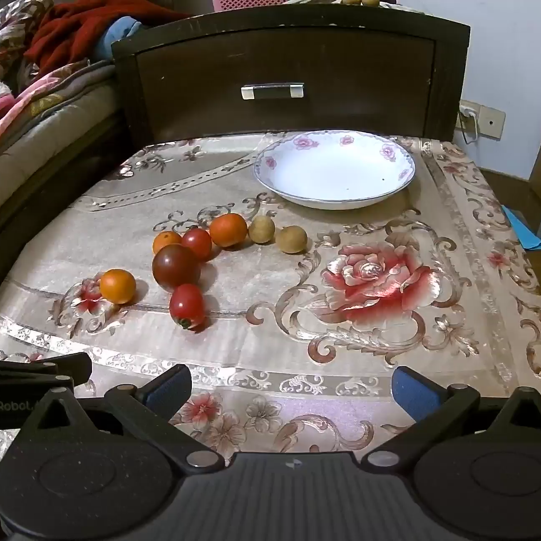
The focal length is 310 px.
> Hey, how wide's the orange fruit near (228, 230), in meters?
0.034 m
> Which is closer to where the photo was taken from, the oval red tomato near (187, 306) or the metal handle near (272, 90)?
the oval red tomato
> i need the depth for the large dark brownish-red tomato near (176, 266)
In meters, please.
0.224 m
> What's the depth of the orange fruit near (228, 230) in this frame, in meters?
0.259 m
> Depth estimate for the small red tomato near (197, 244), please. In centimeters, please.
25.9 cm
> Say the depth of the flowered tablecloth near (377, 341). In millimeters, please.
203 mm
